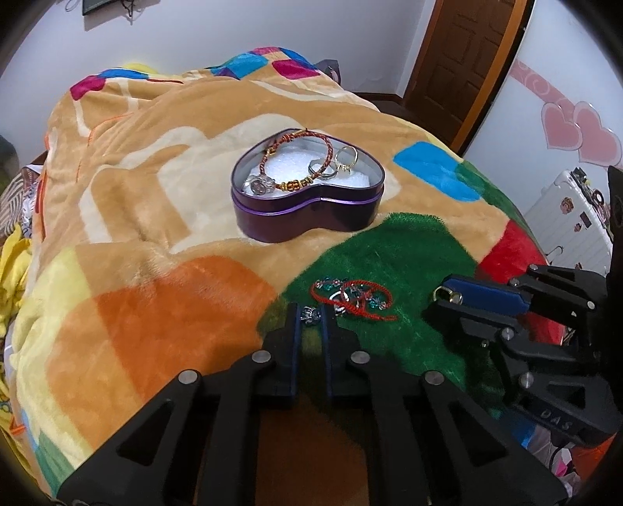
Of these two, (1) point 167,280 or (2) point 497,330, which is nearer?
(2) point 497,330

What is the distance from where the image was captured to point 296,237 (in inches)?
6.00

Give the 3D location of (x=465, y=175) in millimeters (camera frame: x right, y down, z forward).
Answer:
(182, -90, 233)

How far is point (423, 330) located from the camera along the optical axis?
12.1 centimetres

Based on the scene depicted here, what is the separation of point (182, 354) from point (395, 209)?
0.17 metres

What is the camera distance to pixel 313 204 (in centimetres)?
13.9

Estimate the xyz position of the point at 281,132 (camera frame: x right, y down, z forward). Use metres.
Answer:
(-0.025, -0.098, 0.180)

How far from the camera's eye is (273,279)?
13.3cm

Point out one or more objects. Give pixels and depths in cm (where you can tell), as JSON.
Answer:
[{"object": "white suitcase", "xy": [572, 218]}, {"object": "wooden door", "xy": [467, 58]}, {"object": "purple heart-shaped tin", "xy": [312, 218], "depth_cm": 14.8}, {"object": "colourful fleece blanket", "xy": [156, 234], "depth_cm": 14.2}, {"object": "braided bracelet", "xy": [300, 156]}, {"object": "small silver charm", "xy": [310, 314], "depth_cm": 12.0}]

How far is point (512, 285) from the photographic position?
10.5cm

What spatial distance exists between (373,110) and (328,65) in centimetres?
119.0

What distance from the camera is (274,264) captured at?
0.14 meters

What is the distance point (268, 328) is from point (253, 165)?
4.46 inches

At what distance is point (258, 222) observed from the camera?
0.444 feet

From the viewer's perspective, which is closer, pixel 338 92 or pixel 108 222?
pixel 108 222

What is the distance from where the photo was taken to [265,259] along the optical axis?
0.460ft

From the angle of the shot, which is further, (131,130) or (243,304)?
(131,130)

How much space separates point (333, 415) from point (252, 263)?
9.2 centimetres
